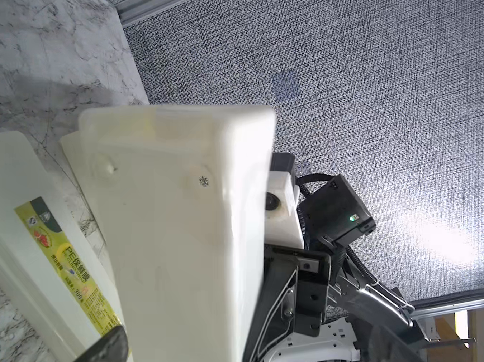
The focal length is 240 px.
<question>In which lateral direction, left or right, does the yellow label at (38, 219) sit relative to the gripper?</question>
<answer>The answer is left.</answer>
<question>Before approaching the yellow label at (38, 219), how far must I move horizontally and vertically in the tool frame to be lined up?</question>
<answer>Shift 21.9 cm to the left and 4.5 cm down.</answer>
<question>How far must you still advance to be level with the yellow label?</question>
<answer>The yellow label: 15.9 cm.</answer>
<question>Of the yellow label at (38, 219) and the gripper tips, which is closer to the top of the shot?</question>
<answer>The yellow label at (38, 219) is closer to the top edge than the gripper tips.</answer>
